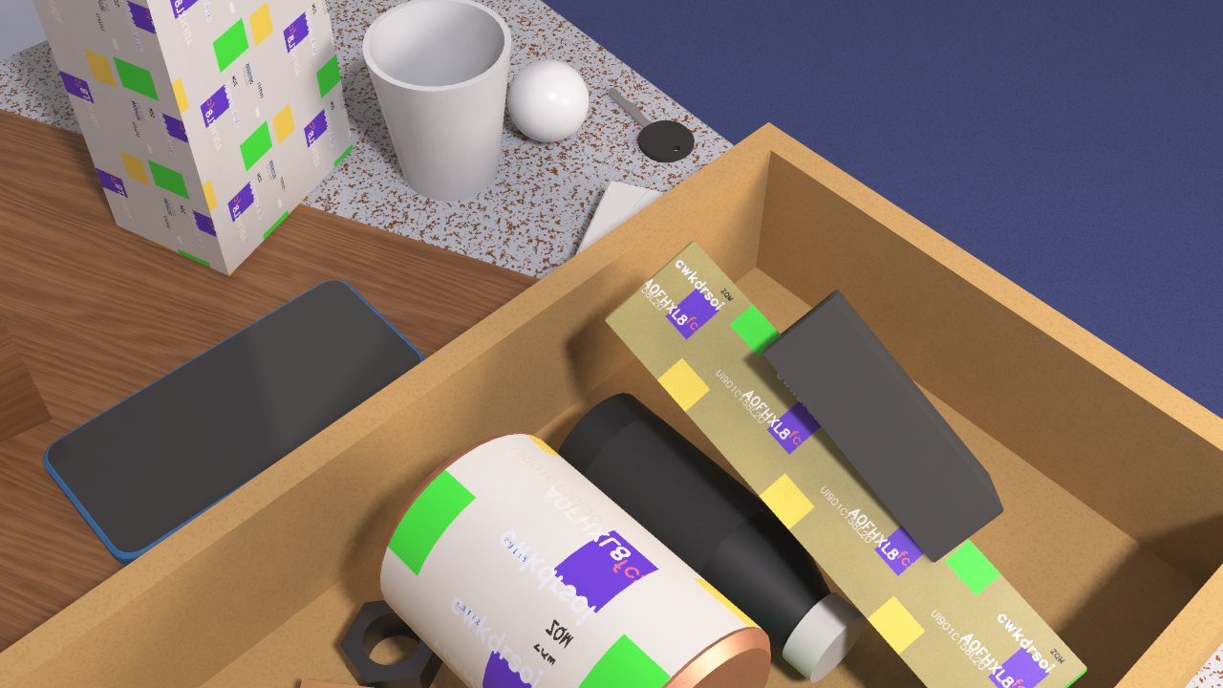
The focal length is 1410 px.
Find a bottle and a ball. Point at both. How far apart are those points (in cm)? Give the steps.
Bottle: at (715, 529), depth ~ 50.3 cm
Ball: at (547, 100), depth ~ 67.3 cm
Difference in the image plane ~ 19.4 cm
Depth difference = 67.3 - 50.3 = 17.0 cm
Total distance = sqrt(difference in the image plane**2 + depth difference**2) = sqrt(19.4**2 + 17.0**2) = 25.8 cm
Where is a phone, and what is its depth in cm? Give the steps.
Pixel: (225, 417)
Opposite edges: (78, 511), (373, 308)
Apparent span = sqrt((373 - 78)**2 + (511 - 308)**2) = 358 px
True span ~ 14.8 cm
Depth = focal length * true span / apparent span = 1410 * 14.8 / 358 = 58.3 cm
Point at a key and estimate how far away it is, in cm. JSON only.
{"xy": [657, 134], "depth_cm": 70.3}
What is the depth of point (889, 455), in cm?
46.1
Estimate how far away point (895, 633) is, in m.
0.460
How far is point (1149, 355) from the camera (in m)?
1.549
